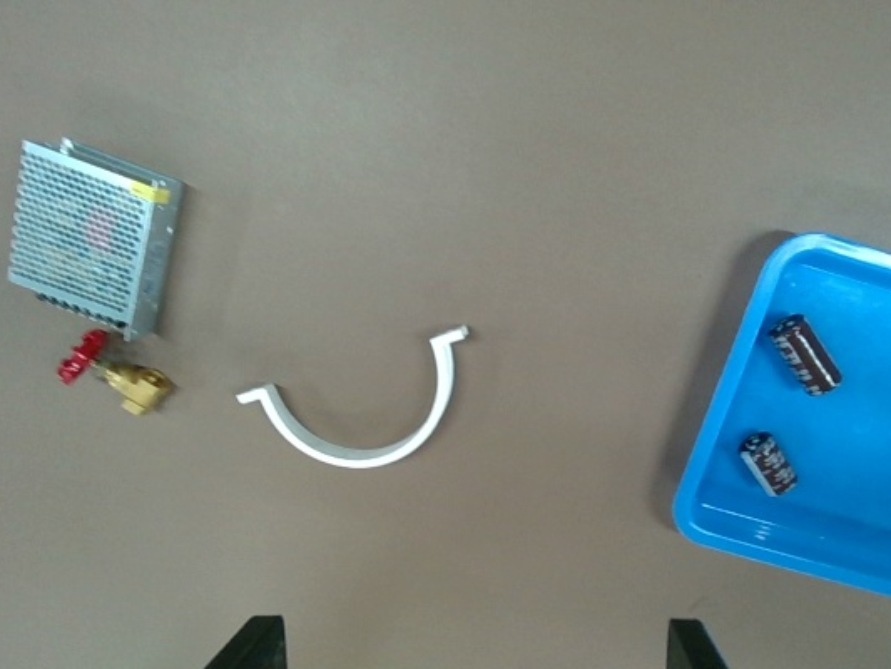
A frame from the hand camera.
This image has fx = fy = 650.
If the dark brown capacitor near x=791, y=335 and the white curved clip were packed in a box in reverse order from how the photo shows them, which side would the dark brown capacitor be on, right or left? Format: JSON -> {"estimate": "left"}
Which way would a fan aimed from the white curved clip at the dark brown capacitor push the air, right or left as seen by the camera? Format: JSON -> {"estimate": "right"}
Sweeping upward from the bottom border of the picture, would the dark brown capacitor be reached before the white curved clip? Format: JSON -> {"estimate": "no"}
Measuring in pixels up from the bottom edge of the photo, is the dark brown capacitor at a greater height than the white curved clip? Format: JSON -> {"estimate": "yes"}
